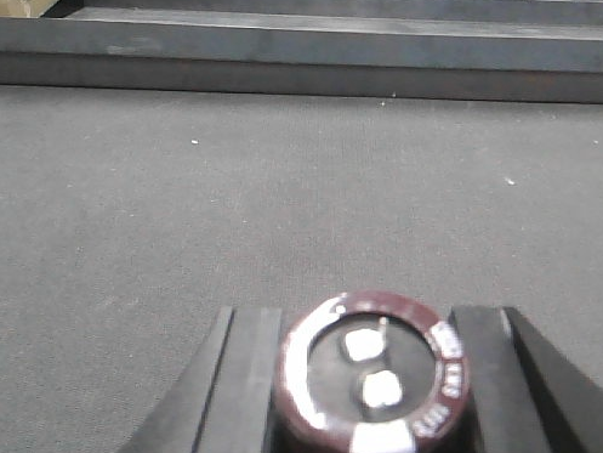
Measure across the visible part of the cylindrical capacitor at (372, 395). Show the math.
Actual size ≈ 2.8 cm
Endpoints: (274, 395), (467, 395)
Apparent size = 467 - 274 = 193 px
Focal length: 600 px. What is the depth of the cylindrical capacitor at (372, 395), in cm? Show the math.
Distance from the camera = focal length * actual size / apparent size = 600 * 2.8 / 193 = 8.7 cm
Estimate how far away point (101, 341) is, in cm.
38.7
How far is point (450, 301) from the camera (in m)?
0.44
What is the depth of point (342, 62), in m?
0.70
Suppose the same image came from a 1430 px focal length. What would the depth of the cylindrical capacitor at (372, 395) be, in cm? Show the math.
Distance from the camera = focal length * actual size / apparent size = 1430 * 2.8 / 193 = 20.7 cm
